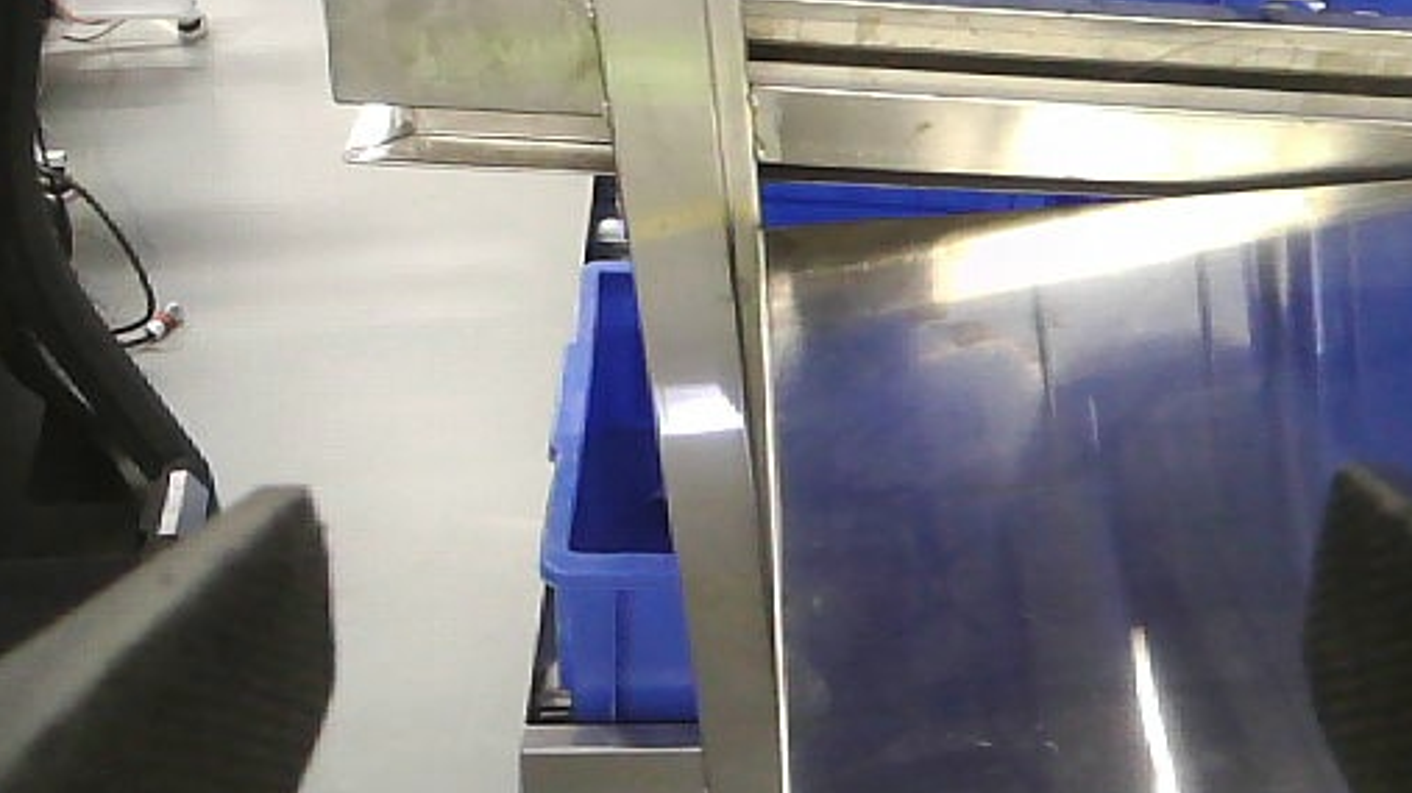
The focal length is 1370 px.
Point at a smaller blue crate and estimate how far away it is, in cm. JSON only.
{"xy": [650, 644], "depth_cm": 88.3}
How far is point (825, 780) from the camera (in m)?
0.382
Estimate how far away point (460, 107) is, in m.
0.649
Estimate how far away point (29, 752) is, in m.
0.076
